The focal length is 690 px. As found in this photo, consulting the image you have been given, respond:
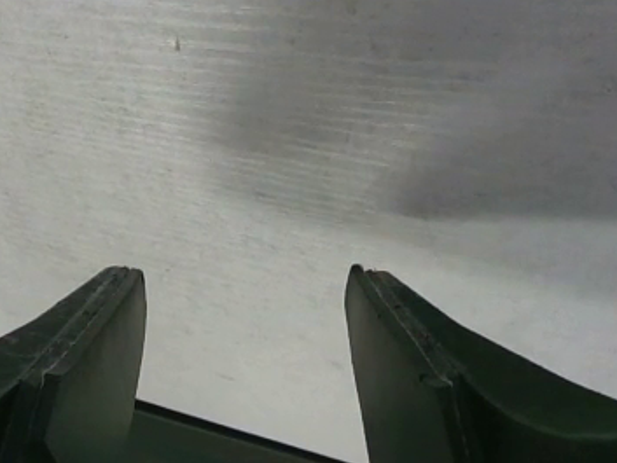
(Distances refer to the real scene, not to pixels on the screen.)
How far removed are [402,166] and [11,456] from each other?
9.9 centimetres

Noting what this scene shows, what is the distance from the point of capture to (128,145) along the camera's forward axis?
6.60 inches

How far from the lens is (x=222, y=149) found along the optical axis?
0.16 metres

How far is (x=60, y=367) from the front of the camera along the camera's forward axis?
0.09 m

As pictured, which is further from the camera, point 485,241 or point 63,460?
point 485,241

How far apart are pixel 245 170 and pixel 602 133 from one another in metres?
0.08

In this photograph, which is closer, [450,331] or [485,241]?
[450,331]

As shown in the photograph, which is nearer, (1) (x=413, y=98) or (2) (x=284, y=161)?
(1) (x=413, y=98)

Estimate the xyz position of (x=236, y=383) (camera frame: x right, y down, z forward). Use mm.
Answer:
(-28, 59, 272)

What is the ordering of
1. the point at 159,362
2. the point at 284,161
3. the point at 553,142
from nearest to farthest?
the point at 553,142, the point at 284,161, the point at 159,362

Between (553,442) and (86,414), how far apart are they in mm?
70

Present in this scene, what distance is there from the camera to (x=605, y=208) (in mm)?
140

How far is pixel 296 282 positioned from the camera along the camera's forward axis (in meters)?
0.20

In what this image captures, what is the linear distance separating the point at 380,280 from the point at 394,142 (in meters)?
0.03

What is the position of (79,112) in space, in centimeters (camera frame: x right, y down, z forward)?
(-5.6, -2.9, 16.3)

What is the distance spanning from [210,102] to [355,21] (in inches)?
1.61

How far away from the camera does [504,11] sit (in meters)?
0.11

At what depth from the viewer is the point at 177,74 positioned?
14.2 centimetres

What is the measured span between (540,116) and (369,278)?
0.141 feet

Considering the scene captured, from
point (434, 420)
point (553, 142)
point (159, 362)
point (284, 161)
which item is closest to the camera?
point (434, 420)

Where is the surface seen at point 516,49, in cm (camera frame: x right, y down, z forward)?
(3.4, -3.0, 11.6)

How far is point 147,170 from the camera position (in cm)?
17.5

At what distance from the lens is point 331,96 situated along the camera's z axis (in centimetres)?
13.6
